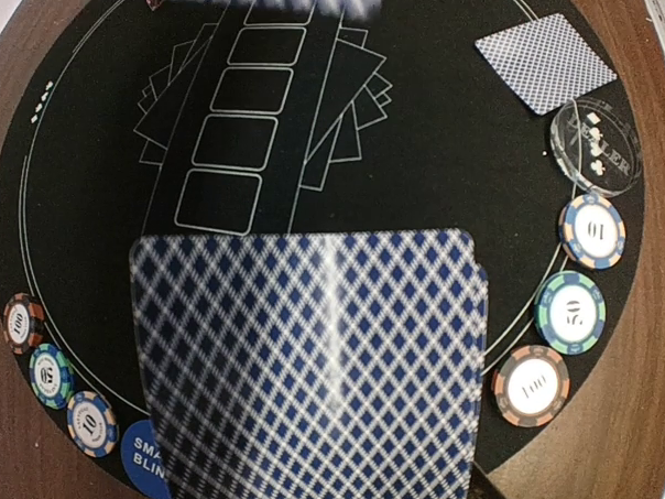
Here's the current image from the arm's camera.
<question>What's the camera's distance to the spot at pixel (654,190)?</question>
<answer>It's 16.6 cm away.</answer>
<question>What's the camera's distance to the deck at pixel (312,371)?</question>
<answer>It's 5.8 cm away.</answer>
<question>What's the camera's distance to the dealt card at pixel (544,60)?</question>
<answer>It's 18.6 cm away.</answer>
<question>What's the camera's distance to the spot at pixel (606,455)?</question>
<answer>It's 14.1 cm away.</answer>
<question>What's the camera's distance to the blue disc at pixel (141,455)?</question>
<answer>It's 16.2 cm away.</answer>
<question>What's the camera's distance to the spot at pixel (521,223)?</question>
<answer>It's 16.9 cm away.</answer>
